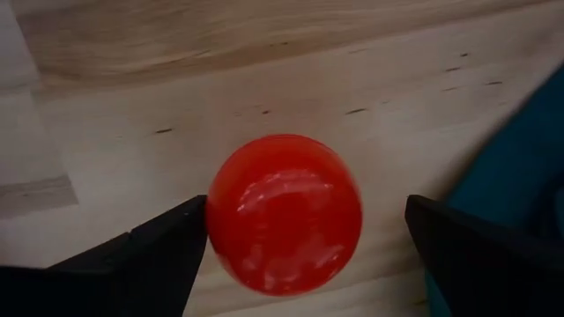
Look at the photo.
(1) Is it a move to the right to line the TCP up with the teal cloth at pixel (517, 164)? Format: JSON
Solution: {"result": true}
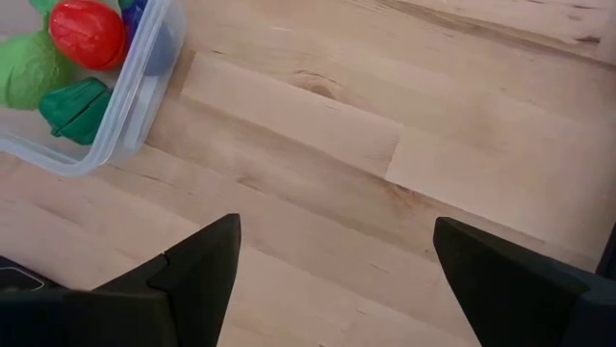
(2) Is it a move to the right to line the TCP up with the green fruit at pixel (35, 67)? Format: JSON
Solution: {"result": false}
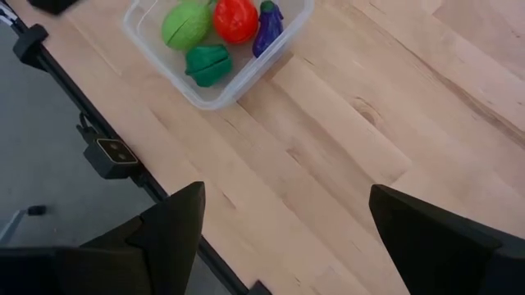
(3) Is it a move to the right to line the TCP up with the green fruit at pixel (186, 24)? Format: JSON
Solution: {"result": false}
